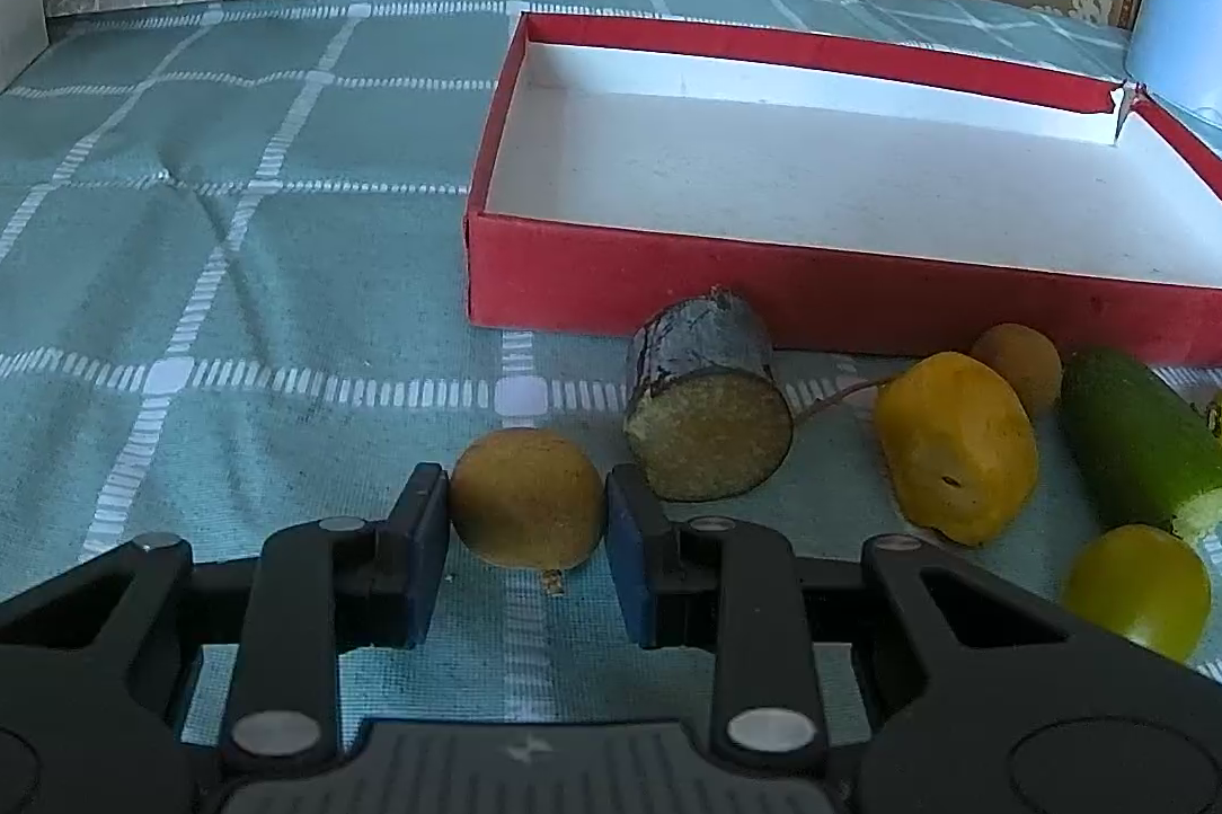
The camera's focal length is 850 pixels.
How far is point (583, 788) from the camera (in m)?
0.055
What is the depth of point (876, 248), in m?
0.269
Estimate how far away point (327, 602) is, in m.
0.083
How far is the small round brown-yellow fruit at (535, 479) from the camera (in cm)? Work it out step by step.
Real size: about 2.6 cm
Opposite edges: (504, 567), (553, 430)
Apparent size = sqrt((553 - 504)^2 + (567 - 430)^2) = 145 px
Depth = focal length * real size / apparent size = 850 * 2.6 / 145 = 15.2 cm
